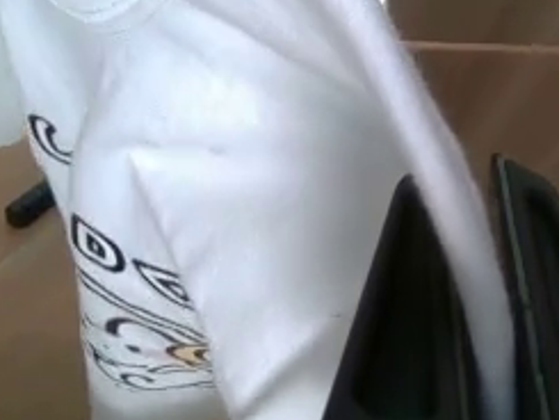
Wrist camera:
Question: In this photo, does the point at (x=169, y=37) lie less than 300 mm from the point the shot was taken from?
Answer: yep

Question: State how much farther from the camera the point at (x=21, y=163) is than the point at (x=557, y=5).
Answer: 667 mm

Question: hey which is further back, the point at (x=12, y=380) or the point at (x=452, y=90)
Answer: the point at (x=12, y=380)

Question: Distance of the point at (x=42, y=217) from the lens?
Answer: 1358 mm

